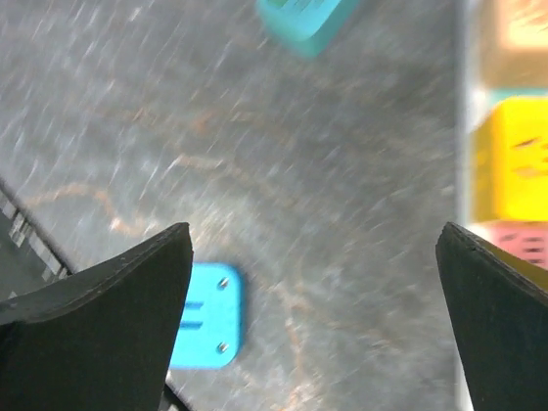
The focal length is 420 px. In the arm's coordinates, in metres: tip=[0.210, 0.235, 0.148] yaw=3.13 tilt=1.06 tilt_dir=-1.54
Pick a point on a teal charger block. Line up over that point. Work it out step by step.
Teal charger block: pixel (209, 334)
Going straight down, the gripper lands at: (331, 242)
Offset right in the image: about -0.077 m
Offset up in the image: about -0.058 m
Image right, in the arm's axes = (cos(yaw), sin(yaw)) = (cos(3.13), sin(3.13)) = (-1.000, 0.012)
Image up, in the arm's axes = (-sin(yaw), cos(yaw)) = (-0.012, -1.000)
Move = offset right * image right + offset up * image up = -0.077 * (-1.000, 0.012) + (-0.058) * (-0.012, -1.000) = (0.078, 0.057) m
Target = tip + move = (0.210, 0.235) + (0.078, 0.057) = (0.288, 0.292) m
Length of the move = sqrt(0.078^2 + 0.057^2) = 0.097 m
Lined up already (within 0.02 m)? 0.097 >= 0.02, so no
